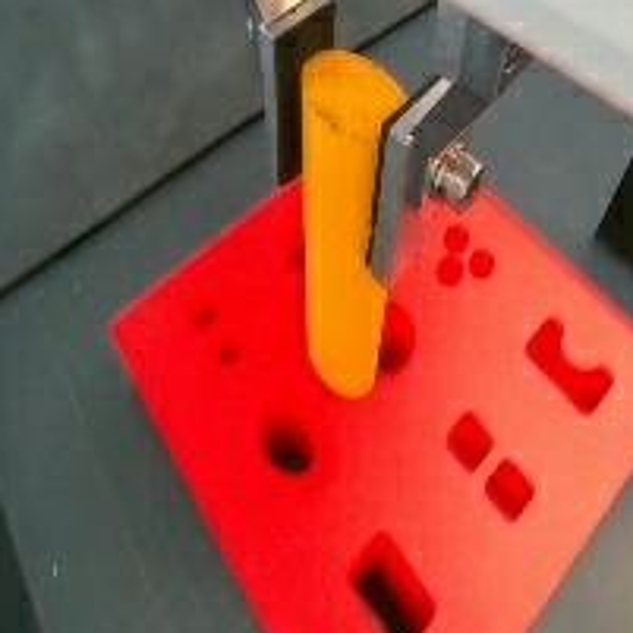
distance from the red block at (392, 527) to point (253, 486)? Roughly 2.7 inches
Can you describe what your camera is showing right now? A metal gripper is holding a yellow-orange peg over a red board with holes of various shapes, which rests on a dark grey surface.
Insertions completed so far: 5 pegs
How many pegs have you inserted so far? 5 pegs
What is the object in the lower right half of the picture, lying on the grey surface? a red board with shaped holes
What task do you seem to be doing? inserting a peg into a hole
